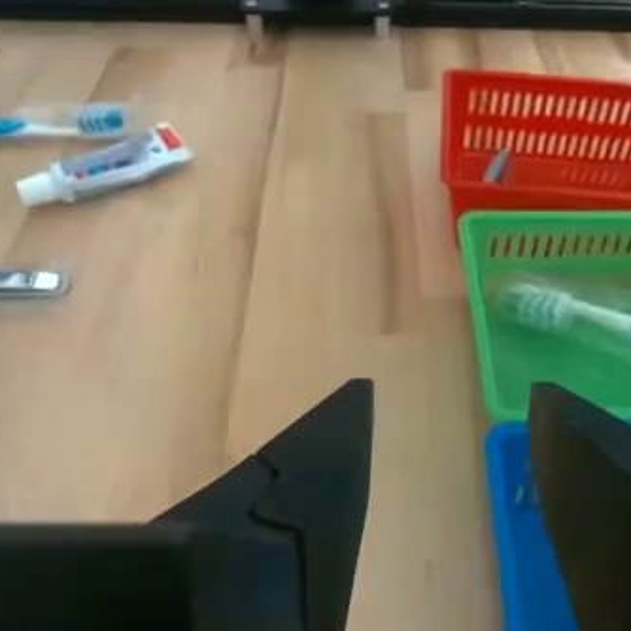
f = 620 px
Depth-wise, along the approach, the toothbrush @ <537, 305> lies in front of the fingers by 18.5 cm.
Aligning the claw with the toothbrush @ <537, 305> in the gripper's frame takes 5.4 cm to the right and 5.3 cm down.
